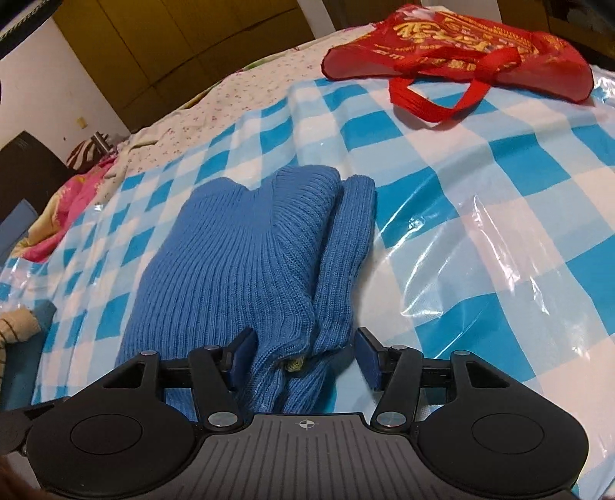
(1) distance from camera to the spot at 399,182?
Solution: 0.201 metres
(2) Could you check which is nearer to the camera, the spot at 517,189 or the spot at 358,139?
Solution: the spot at 517,189
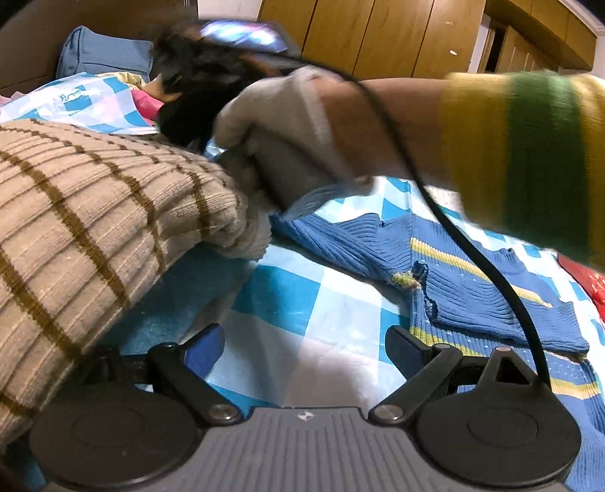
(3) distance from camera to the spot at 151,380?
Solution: 0.084 metres
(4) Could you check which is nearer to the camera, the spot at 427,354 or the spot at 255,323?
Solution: the spot at 427,354
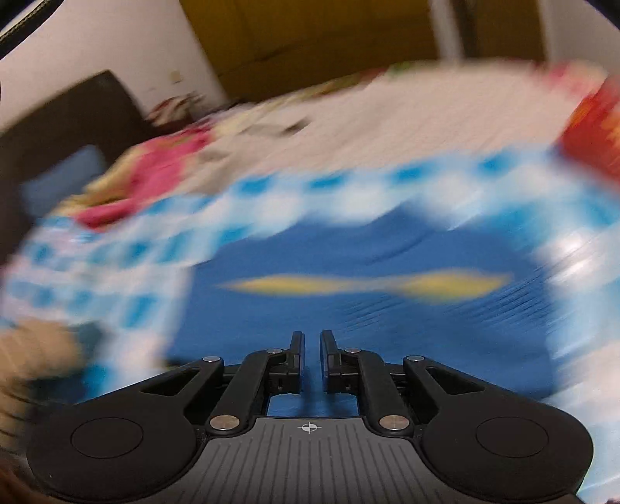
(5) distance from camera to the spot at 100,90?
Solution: 0.886 metres
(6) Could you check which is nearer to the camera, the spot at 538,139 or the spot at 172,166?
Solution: the spot at 538,139
